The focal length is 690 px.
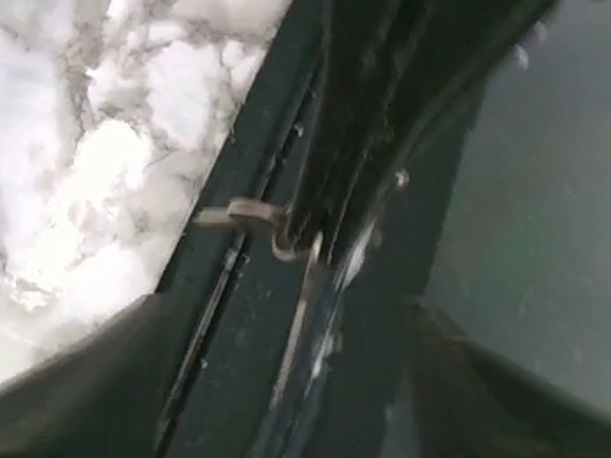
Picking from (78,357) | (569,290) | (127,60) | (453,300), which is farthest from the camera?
(569,290)

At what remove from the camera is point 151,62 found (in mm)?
328

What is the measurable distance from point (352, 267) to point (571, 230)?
0.238 metres

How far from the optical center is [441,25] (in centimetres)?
10.5

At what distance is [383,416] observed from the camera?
0.390 m

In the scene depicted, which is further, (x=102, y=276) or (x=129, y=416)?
(x=102, y=276)

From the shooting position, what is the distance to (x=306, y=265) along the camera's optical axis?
1.224ft

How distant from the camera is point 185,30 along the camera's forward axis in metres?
0.343

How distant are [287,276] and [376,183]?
242 mm

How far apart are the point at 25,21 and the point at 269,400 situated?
20.9 cm

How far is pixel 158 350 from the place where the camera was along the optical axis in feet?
0.466

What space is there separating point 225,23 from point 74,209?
13.0 centimetres

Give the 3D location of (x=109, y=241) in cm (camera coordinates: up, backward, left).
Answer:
(-0.5, -30.5, 8.6)

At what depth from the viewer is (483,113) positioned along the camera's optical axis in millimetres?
485

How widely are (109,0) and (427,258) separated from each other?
23.6 centimetres

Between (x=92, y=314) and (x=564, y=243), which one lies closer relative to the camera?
(x=92, y=314)

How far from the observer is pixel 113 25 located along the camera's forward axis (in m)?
0.318

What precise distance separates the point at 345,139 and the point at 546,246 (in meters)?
0.431

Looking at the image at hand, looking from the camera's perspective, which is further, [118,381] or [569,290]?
[569,290]

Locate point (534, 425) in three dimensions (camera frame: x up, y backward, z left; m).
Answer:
(-0.022, -0.078, -0.026)

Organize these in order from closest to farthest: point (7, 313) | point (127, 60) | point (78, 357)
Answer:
point (78, 357) → point (7, 313) → point (127, 60)

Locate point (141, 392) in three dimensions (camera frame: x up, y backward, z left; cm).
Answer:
(-3.0, -12.5, 3.0)

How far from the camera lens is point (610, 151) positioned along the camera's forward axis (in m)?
0.593
